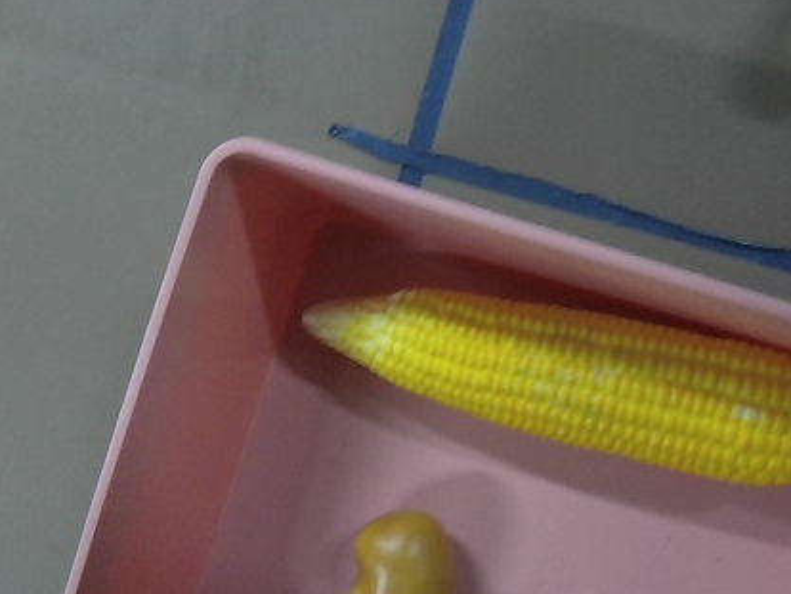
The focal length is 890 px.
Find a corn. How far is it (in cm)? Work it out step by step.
Pixel: (725, 409)
Edges: (558, 440), (587, 311)
Size in the image = √((587 - 558)² + (440 - 311)²) = 132 px
Physical size ≈ 4.6 cm
Distance = focal length · physical size / size in the image = 890 · 4.6 / 132 = 31.0 cm
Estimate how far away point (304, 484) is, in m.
0.356
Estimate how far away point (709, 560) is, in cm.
32.9
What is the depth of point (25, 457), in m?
0.382
